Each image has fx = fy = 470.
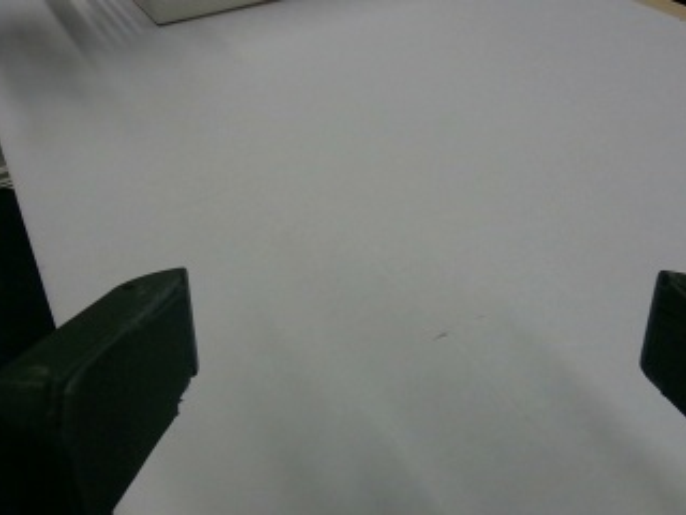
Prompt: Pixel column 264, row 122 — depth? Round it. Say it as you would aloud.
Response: Twelve inches

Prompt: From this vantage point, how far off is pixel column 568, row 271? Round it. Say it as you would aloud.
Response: Eight inches

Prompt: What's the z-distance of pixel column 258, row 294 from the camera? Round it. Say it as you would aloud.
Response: Eight inches

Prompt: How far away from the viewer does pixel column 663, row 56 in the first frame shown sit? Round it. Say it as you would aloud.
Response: Fourteen inches

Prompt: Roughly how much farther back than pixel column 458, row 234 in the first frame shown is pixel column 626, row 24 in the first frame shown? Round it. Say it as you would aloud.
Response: Six inches

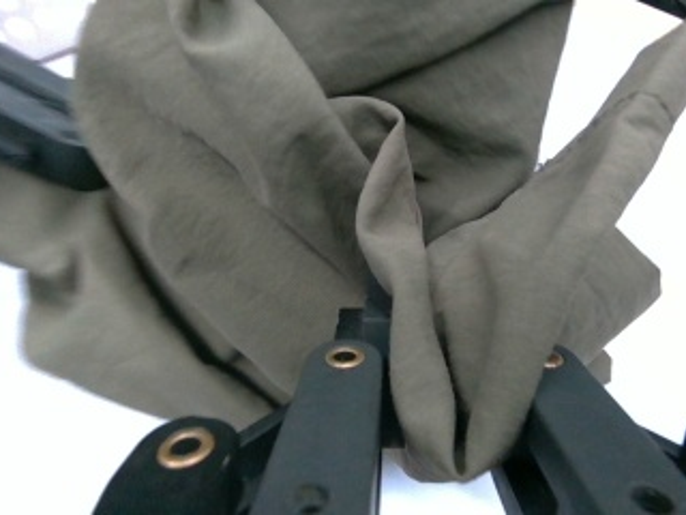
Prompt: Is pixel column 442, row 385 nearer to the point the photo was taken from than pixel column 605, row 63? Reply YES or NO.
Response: YES

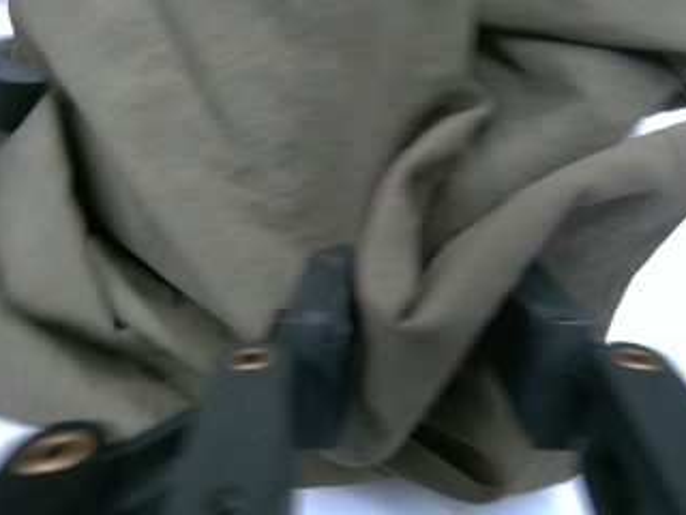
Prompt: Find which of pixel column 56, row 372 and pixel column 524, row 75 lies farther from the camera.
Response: Pixel column 56, row 372

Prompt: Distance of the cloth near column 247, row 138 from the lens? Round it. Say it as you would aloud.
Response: Four inches

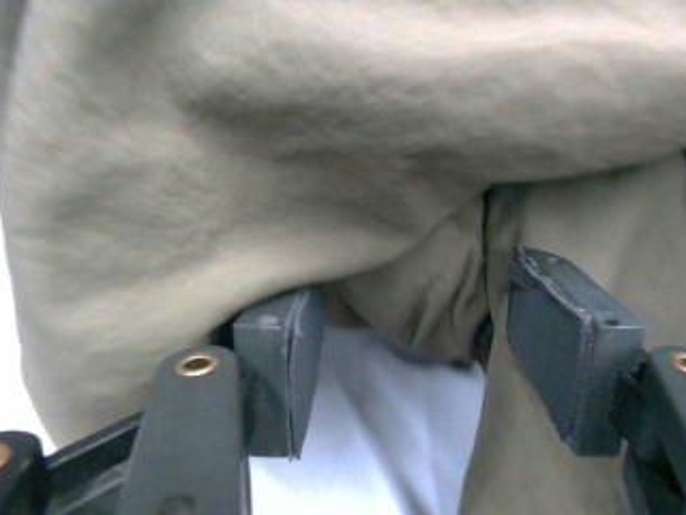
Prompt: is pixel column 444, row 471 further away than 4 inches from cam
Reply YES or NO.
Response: YES

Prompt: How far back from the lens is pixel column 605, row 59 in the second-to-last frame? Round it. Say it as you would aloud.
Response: Three inches

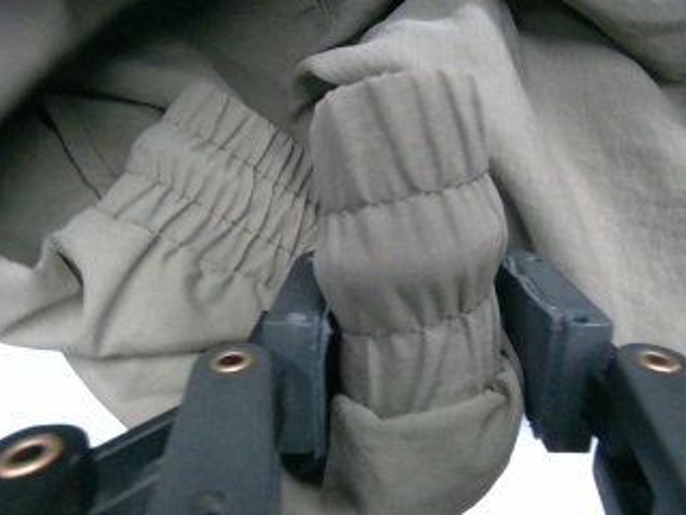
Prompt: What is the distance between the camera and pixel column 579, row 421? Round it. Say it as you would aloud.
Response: Three inches

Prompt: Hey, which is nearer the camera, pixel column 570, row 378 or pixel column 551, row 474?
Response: Pixel column 570, row 378

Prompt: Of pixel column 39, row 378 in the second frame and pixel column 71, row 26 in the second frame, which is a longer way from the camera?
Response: Pixel column 71, row 26 in the second frame

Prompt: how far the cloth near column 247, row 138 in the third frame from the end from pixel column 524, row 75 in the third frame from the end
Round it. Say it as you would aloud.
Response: Two inches

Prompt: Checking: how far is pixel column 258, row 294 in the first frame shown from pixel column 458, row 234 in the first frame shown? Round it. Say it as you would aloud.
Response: Four inches

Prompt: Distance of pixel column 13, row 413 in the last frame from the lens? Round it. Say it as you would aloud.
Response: Five inches

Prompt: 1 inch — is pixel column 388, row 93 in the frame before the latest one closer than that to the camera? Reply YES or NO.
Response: NO

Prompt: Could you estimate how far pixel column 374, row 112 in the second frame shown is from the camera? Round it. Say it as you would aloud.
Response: Four inches

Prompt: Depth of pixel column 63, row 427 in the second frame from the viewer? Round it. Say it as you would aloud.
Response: Seven inches

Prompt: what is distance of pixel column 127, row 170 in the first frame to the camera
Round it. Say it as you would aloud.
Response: Eleven inches

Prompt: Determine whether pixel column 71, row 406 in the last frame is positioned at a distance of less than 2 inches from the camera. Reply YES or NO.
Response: NO

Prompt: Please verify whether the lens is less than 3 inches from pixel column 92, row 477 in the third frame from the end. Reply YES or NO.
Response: YES

